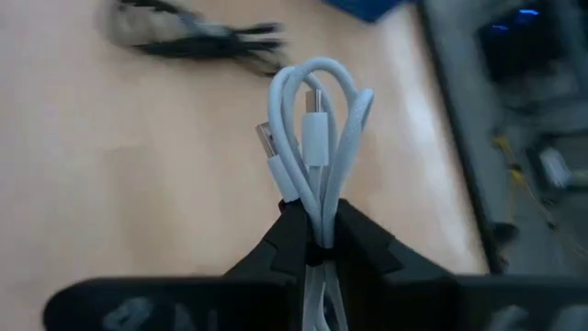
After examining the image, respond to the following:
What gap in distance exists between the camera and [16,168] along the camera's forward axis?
21.6 centimetres

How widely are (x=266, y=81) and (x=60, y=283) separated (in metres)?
0.266

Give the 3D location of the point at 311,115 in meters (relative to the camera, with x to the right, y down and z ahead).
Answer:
(0.006, -0.017, 0.100)

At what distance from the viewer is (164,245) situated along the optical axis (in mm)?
261

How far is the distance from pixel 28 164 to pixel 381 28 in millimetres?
477

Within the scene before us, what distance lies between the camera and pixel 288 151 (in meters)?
0.097

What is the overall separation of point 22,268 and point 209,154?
16.3 centimetres

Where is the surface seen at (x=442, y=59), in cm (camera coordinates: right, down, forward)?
(28.4, -20.4, 56.2)

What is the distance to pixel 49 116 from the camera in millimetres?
231

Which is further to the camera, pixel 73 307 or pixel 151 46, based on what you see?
pixel 151 46

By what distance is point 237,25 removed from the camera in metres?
0.334

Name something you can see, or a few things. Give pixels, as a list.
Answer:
- gathered strands (320, 236)

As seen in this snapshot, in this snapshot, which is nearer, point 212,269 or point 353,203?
point 212,269

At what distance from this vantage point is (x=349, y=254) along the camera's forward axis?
82mm

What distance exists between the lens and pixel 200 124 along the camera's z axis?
0.295m

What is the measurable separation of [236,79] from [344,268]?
0.279 metres

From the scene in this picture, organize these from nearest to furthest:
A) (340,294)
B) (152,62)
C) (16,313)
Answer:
(340,294) < (16,313) < (152,62)

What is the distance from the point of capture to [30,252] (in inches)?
8.39
